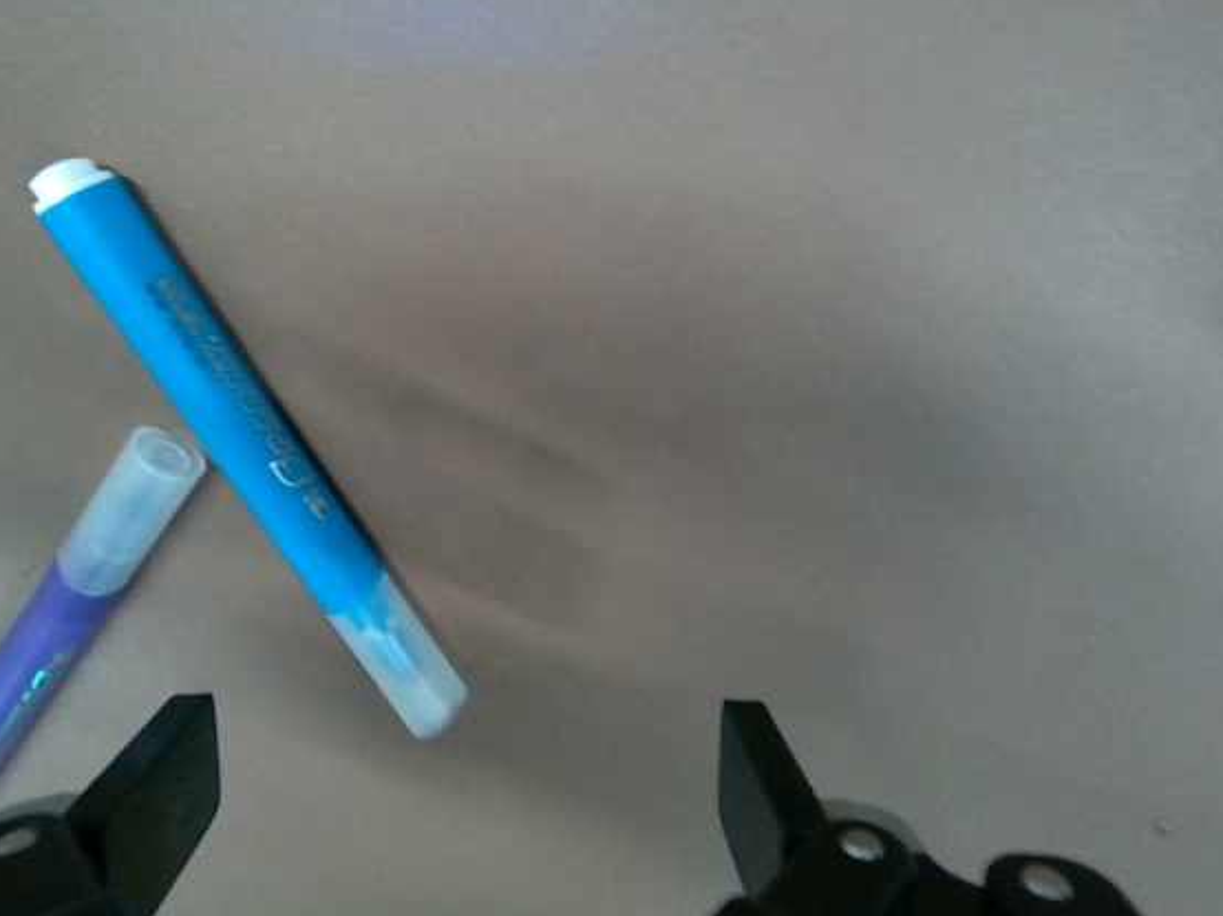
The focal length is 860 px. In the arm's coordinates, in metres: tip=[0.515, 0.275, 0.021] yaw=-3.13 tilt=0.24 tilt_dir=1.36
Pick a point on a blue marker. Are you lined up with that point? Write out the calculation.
Blue marker: pixel (91, 212)
Spot straight below the gripper: (491, 643)
Error right in the image ~ -0.065 m
Error up in the image ~ 0.094 m
Image right, in the arm's axes = (cos(yaw), sin(yaw)) = (cos(-3.13), sin(-3.13)) = (-1.000, -0.012)
Image up, in the arm's axes = (-sin(yaw), cos(yaw)) = (0.012, -1.000)
Move = error right * image right + error up * image up = -0.065 * (-1.000, -0.012) + 0.094 * (0.012, -1.000) = (0.066, -0.093) m
Goal = tip + move = (0.515, 0.275) + (0.066, -0.093) = (0.581, 0.182) m
Distance to move = sqrt(0.066**2 + (-0.093)**2) = 0.114 m
Lined up (within 0.02 m)? 0.114 >= 0.02, so no
